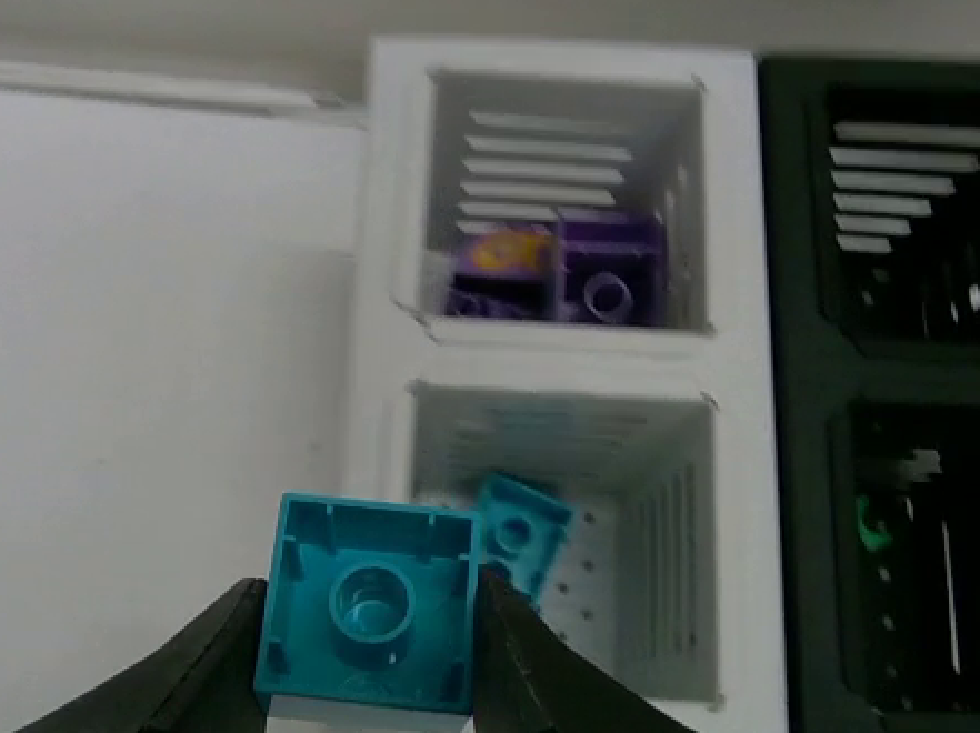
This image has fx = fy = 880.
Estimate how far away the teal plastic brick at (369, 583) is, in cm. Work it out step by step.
True size ≈ 3.0 cm
Edges: (362, 702), (375, 503)
Size in the image = √((375 − 362)² + (702 − 503)²) = 199 px
Distance = focal length × true size ÷ size in the image = 880 × 3.0 ÷ 199 = 13.3 cm
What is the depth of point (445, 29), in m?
0.370
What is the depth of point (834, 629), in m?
0.206
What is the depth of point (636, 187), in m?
0.282
